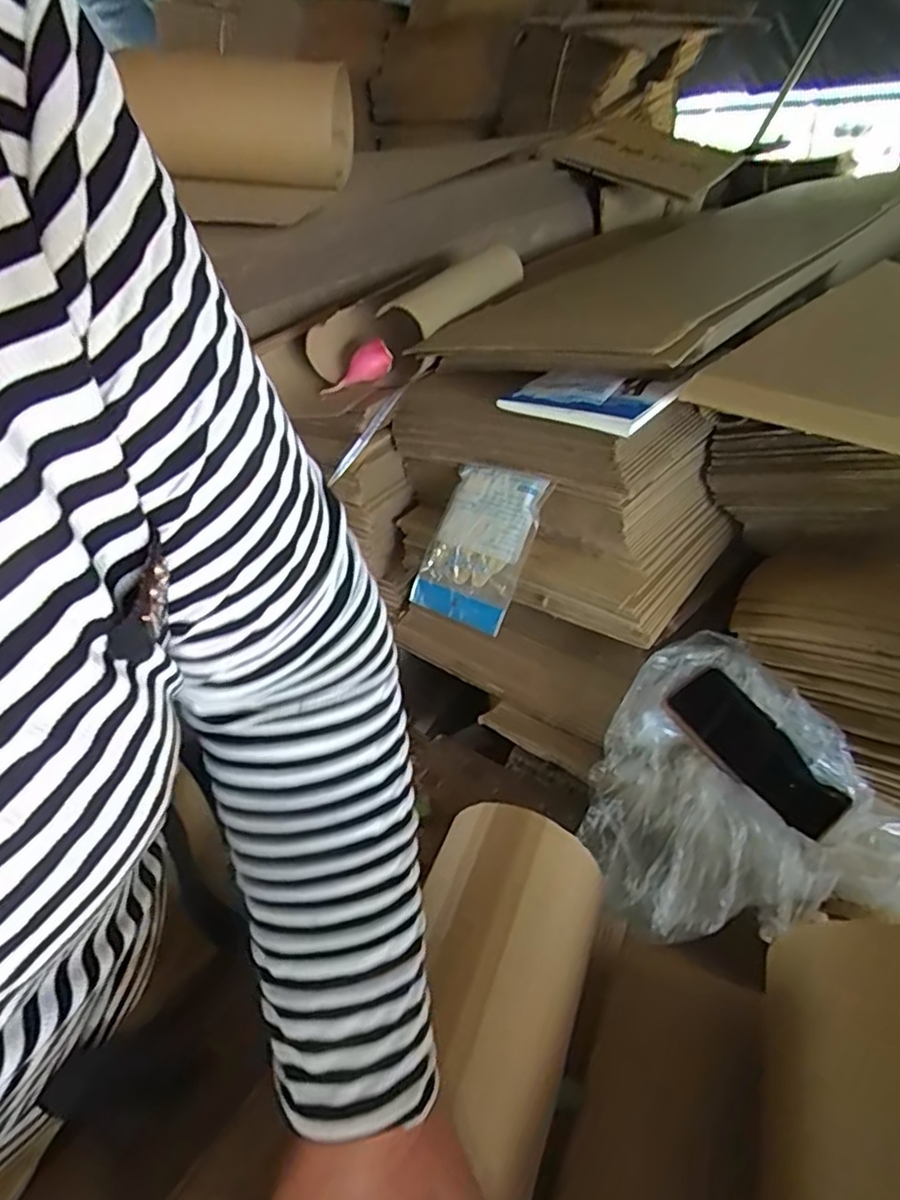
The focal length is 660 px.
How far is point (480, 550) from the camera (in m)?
0.751
